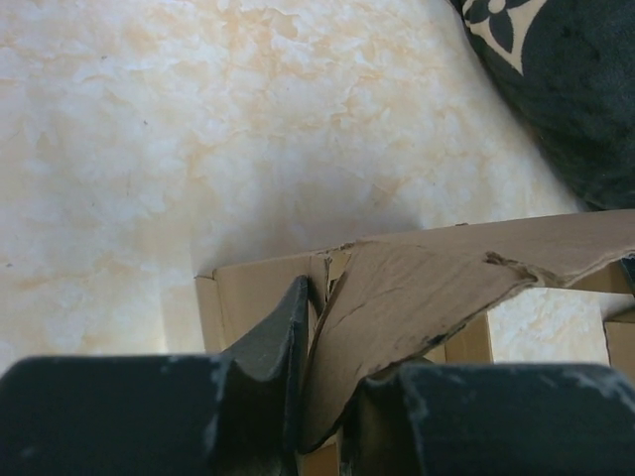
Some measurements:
**I want to know how far point x=178, y=176 is from the camera. Answer in centimeters.**
Roughly 32.4cm.

**Of point x=377, y=43 and point x=253, y=218, is the latter farther from the camera? (Y/N)**
N

**Please compare point x=598, y=129 and point x=237, y=166 and say which is nearer to the camera.**
Should be point x=237, y=166.

**What depth does the camera see point x=200, y=161 at, in centimeters?**
Estimated at 33.3cm.

